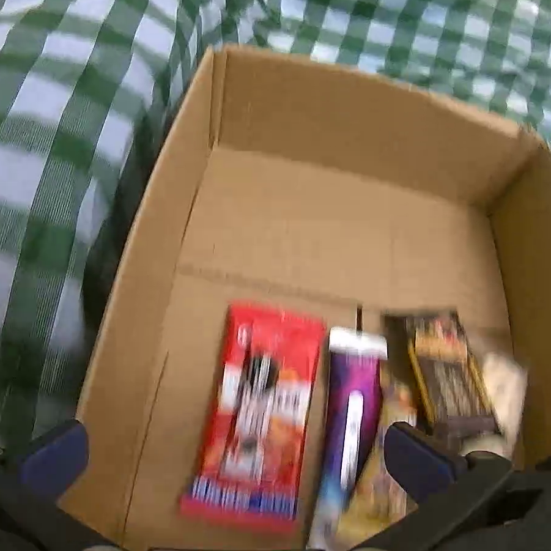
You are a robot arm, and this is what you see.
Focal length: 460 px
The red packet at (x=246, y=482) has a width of 56 mm.
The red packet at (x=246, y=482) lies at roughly 239 mm from the camera.
